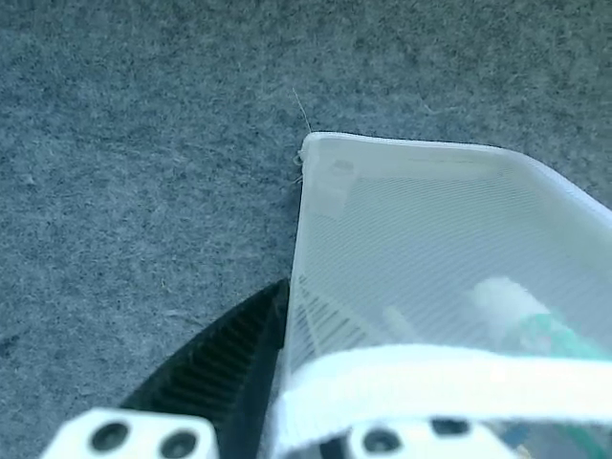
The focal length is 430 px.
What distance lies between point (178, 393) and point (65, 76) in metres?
0.225

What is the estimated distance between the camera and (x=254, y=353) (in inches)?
4.25

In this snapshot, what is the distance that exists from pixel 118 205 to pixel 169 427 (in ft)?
0.660

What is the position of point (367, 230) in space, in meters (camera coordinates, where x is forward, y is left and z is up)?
(0.228, -0.033, 0.000)

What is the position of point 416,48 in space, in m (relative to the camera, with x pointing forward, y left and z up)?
(0.241, -0.061, 0.102)

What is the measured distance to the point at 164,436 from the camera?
0.239 ft

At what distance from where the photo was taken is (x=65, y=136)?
0.810 ft

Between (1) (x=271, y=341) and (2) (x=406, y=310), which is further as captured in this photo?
(2) (x=406, y=310)

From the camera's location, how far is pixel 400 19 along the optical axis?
240mm

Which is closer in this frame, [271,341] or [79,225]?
[271,341]

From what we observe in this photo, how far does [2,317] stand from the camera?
257 millimetres

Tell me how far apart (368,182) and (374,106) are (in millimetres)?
47

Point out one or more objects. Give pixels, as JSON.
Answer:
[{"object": "open mesh pouch", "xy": [421, 249]}]

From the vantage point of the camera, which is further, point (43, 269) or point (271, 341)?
point (43, 269)

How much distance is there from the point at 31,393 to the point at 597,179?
0.355m

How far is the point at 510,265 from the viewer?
0.760ft

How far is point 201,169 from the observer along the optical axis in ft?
0.812

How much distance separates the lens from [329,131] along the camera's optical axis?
0.804 ft
